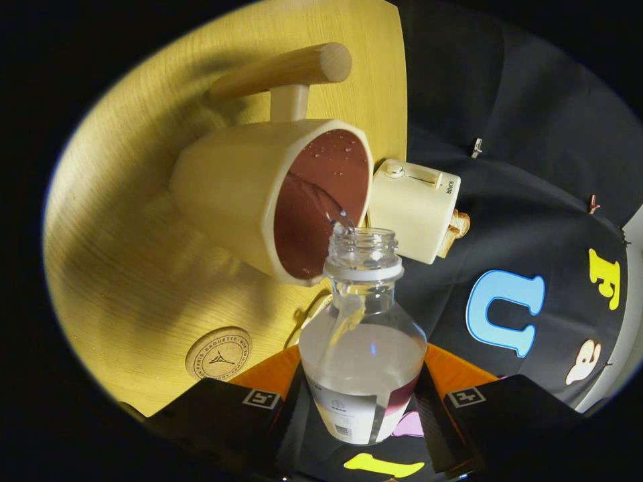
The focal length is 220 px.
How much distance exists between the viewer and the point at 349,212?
0.428 ft

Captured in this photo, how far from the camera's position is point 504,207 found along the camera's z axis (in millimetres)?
650

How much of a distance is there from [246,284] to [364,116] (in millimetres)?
329

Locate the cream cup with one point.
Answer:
[246,194]

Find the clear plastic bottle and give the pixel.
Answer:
(363, 348)

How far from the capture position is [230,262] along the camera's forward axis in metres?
0.199

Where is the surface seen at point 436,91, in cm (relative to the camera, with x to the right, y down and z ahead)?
(42.0, -72.8, 60.4)

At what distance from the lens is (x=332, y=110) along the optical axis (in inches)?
9.31

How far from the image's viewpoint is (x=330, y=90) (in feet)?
0.700

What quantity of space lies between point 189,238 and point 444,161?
3.383 ft

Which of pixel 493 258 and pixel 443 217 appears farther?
pixel 493 258

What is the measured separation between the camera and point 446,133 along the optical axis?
0.762 metres

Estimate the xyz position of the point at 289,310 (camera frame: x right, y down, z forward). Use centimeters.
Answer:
(-5.1, 11.8, 31.4)

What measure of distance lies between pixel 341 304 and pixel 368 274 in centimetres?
2.2

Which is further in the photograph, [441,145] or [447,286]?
[441,145]

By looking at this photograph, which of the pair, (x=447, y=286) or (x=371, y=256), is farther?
(x=447, y=286)

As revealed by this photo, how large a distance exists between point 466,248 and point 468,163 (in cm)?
51.8

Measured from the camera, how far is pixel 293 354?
11.6 centimetres

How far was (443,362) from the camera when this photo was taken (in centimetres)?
8.5
